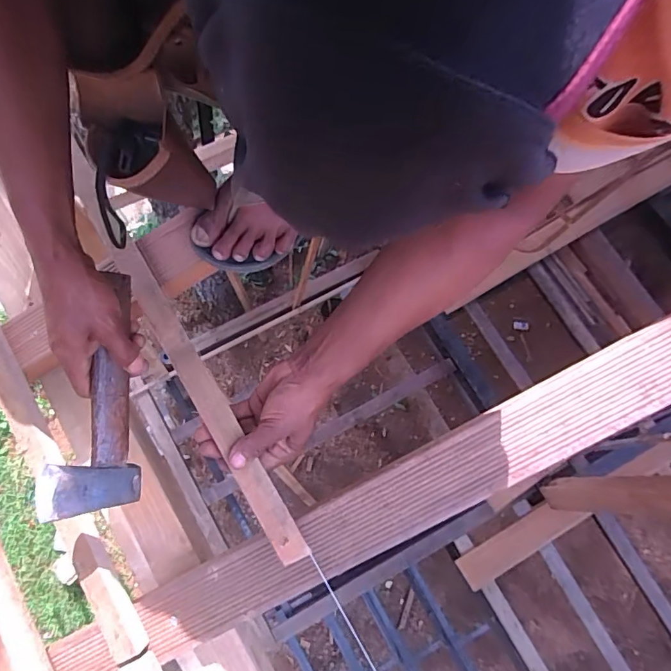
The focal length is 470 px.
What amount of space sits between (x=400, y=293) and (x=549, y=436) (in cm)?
21.7

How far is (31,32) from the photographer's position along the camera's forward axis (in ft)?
1.04

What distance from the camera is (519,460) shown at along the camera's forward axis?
0.50 m

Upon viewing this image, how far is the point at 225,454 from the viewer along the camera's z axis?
46.0cm

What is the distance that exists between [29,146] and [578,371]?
0.54m

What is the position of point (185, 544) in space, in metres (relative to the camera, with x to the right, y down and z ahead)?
(-0.185, 0.259, 0.532)

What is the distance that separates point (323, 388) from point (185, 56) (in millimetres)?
309

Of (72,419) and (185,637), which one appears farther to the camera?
(72,419)

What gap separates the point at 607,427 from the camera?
0.50 metres

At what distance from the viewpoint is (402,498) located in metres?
0.49

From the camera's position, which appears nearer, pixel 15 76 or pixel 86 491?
pixel 15 76

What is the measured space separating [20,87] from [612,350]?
1.893ft

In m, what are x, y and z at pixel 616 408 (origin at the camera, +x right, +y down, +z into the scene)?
(0.266, 0.075, 0.506)

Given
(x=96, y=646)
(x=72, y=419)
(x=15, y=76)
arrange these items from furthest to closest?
1. (x=72, y=419)
2. (x=96, y=646)
3. (x=15, y=76)

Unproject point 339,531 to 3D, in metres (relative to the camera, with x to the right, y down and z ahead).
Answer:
(0.002, 0.207, 0.481)

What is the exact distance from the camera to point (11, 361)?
508 mm

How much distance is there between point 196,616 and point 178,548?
0.295ft

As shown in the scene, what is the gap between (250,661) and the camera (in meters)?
0.51

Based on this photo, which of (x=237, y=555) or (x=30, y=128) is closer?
(x=30, y=128)

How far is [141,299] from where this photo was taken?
499 mm

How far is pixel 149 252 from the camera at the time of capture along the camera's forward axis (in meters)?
0.54

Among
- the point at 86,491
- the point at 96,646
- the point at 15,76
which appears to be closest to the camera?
the point at 15,76

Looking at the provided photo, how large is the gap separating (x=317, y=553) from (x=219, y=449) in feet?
0.49
